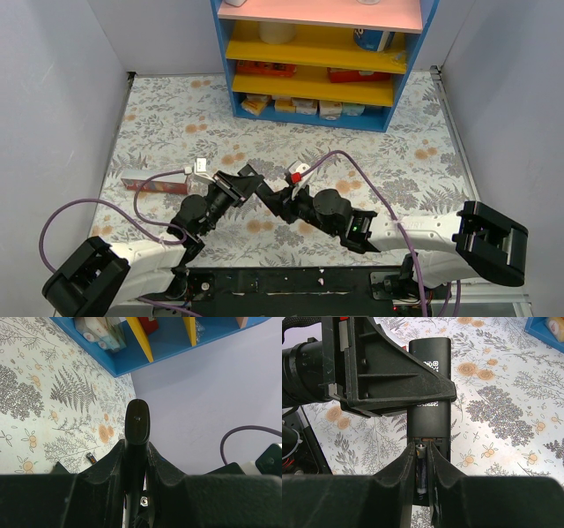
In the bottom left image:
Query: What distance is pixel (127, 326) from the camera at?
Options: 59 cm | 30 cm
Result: 59 cm
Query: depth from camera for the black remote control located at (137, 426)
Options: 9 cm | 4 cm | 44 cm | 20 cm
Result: 9 cm
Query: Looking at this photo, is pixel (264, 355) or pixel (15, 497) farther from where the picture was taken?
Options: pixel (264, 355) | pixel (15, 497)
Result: pixel (264, 355)
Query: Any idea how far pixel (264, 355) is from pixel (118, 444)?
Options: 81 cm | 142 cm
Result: 81 cm
